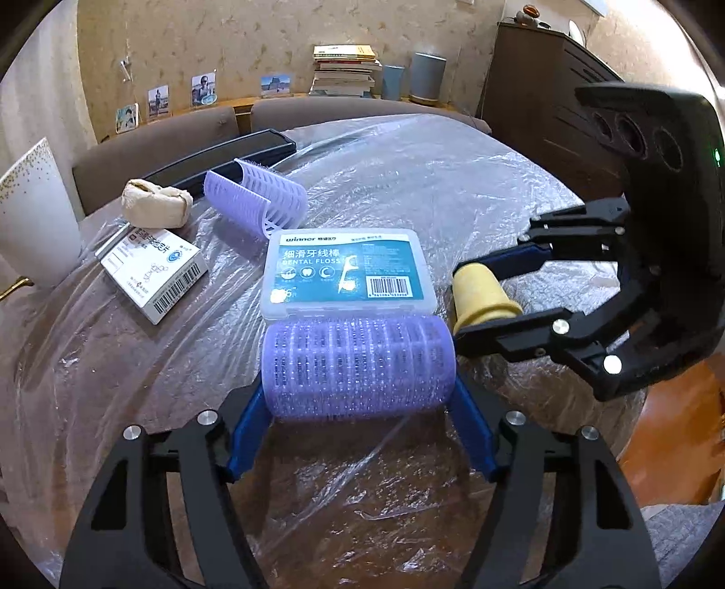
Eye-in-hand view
Which is nearer in depth, the white carton at (154, 272) or the black case at (227, 153)? Tell me briefly.
the white carton
How much distance separates the camera from the purple hair roller at (358, 366)? A rough figure will do. Tell me briefly.
Looks like 102 millimeters.
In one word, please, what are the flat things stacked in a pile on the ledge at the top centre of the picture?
Books
From this vantage point, how far off is the point at (156, 207)? A rough figure will do. Answer in a sentence.
It's roughly 139 millimeters from the lens.
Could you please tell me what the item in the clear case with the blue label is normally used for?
Cleaning between teeth
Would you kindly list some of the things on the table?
Purple rollers, floss box, small white carton, yellow object
